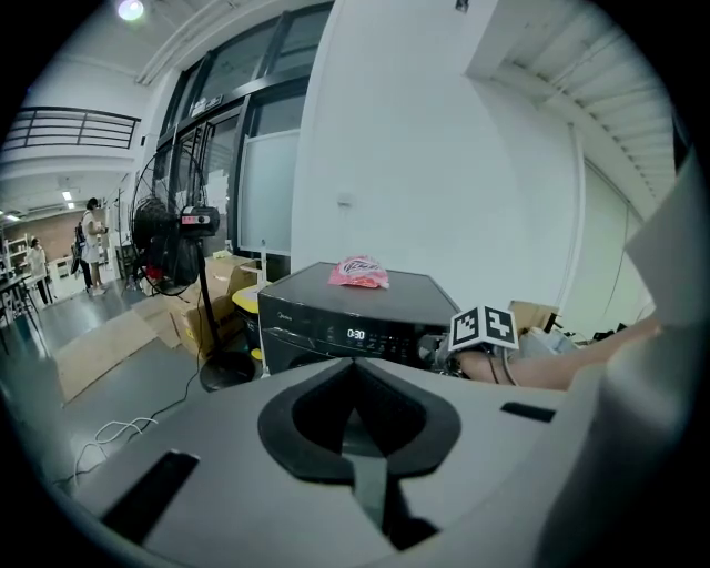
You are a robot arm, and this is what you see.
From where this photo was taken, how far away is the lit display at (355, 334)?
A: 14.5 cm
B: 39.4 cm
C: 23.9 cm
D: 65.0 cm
B: 39.4 cm
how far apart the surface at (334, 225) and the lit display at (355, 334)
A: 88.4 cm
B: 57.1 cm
A: 88.4 cm
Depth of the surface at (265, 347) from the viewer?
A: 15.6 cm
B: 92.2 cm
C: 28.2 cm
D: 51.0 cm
D: 51.0 cm
